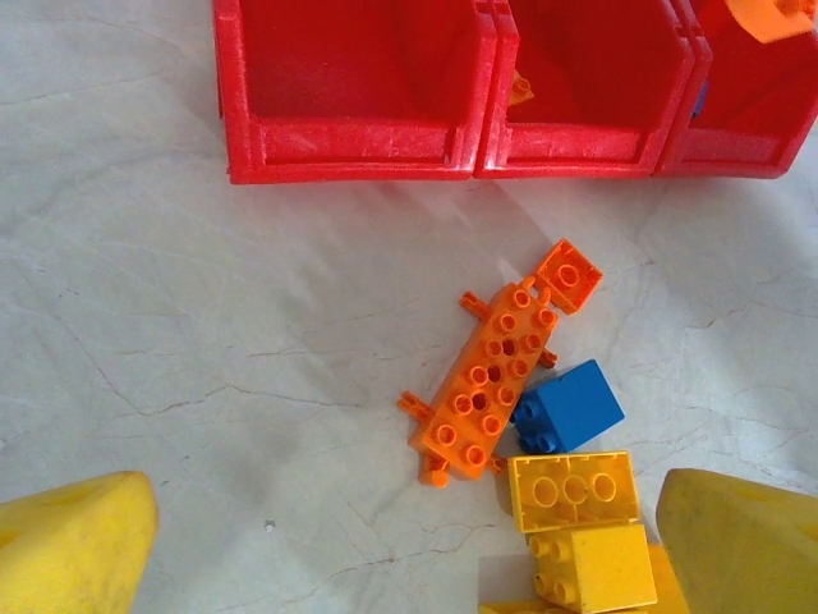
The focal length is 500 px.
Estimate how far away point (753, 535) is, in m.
0.07
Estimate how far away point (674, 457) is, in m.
0.28
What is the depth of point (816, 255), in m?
0.37
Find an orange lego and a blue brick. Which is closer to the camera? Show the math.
Orange lego: pixel (566, 274), depth ≈ 28.2 cm
Blue brick: pixel (560, 415), depth ≈ 22.8 cm
Comparison: 22.8 < 28.2
Answer: blue brick
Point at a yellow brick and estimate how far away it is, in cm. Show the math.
Location: (592, 569)
Edges: (536, 576), (650, 562)
Size in pixels = √((650 - 536)² + (576 - 562)²) = 115 px
Physical size ≈ 4.9 cm
Distance = focal length · physical size / size in pixels = 500 · 4.9 / 115 = 21.3 cm
